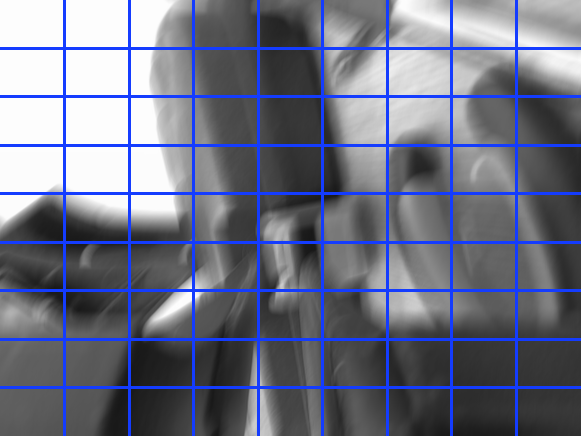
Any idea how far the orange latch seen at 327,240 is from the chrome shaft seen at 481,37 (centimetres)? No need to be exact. 9 cm.
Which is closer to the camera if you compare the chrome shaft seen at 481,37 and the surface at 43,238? The chrome shaft seen at 481,37.
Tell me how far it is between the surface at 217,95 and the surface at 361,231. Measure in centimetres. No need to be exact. 9 cm.
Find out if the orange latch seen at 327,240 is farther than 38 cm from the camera No.
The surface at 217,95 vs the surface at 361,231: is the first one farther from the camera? No.
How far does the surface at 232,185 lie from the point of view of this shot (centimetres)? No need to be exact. 15 cm.
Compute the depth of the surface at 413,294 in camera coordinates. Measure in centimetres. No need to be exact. 15 cm.
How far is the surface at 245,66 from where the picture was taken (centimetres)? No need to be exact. 15 cm.
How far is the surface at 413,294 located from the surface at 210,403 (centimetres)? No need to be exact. 11 cm.
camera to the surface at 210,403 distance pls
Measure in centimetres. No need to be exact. 7 cm.
